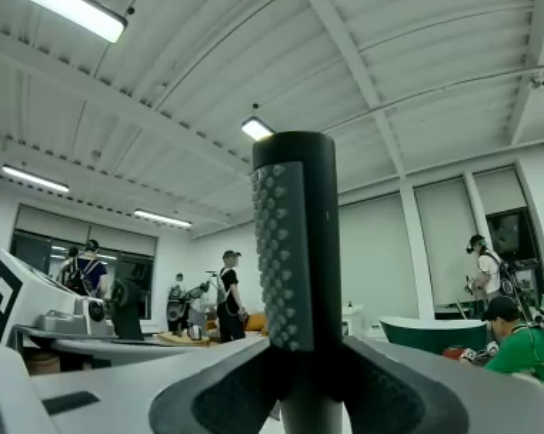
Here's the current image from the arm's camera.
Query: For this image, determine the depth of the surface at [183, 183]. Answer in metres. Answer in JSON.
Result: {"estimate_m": 3.797}
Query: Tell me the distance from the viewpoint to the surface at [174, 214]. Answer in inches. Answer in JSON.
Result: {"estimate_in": 190.5}
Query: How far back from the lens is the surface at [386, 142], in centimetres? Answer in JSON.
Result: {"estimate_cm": 237.8}
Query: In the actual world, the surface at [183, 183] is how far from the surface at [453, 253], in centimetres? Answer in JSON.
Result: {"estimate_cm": 453.7}
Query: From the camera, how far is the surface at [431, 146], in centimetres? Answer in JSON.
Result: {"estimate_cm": 248.9}
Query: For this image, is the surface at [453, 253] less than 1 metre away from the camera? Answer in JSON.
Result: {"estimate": false}
